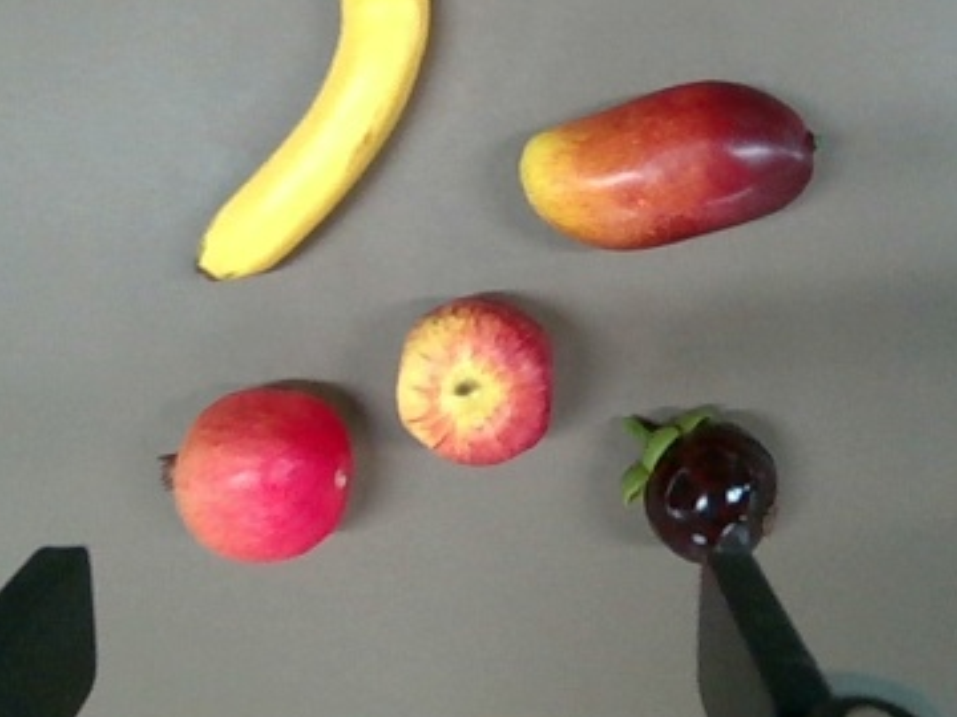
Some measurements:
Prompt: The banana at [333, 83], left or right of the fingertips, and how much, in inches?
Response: About 1.8in to the left, I think.

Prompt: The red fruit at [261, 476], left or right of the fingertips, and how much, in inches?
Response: About 2.9in to the left, I think.

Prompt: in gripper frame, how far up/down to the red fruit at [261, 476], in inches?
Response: Move the gripper 2.9in down.

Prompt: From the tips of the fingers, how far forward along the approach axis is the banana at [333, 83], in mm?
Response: 300mm more.

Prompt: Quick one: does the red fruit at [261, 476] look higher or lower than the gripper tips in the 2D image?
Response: In the 2D image, the red fruit at [261, 476] appears higher than the gripper tips.

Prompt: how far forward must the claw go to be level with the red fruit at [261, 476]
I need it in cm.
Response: Roughly 26.8cm ahead of the tips.

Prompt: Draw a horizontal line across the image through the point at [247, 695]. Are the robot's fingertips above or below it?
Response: The robot's fingertips appear above the point at [247, 695] in the image.

